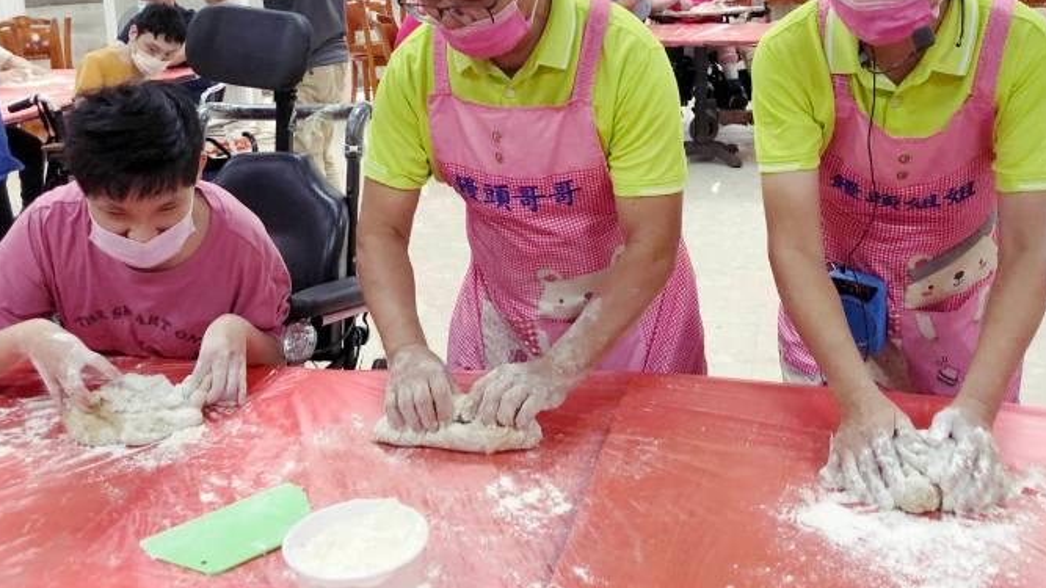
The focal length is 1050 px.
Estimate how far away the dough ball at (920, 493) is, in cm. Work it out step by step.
Opposite edges: (895, 497), (940, 497)
Real size ≈ 4.7 cm
Size in the image = 940 − 895 = 45 px
Distance = focal length × real size / size in the image = 1050 × 4.7 / 45 = 109.7 cm
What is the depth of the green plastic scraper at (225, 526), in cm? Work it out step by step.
Opposite edges: (152, 558), (307, 495)
Real size ≈ 18.4 cm
Size in the image = √((307 − 152)² + (558 − 495)²) = 167 px
Distance = focal length × real size / size in the image = 1050 × 18.4 / 167 = 115.7 cm
